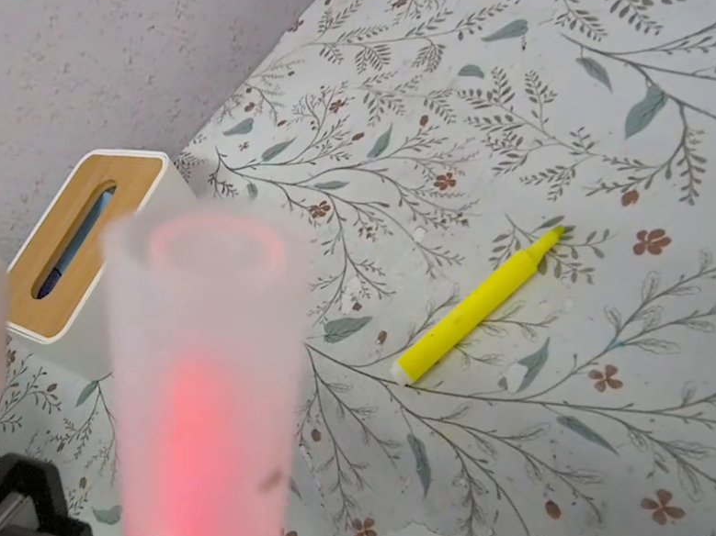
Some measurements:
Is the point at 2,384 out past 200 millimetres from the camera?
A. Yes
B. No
B
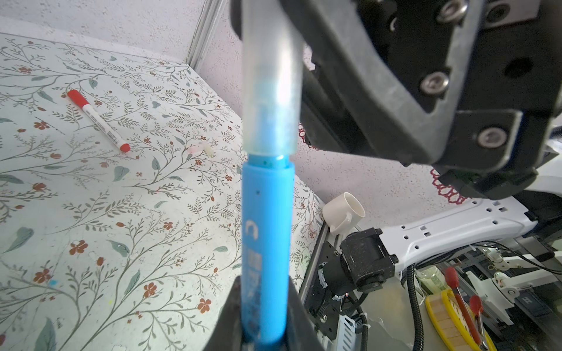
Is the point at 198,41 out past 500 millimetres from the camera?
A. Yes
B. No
A
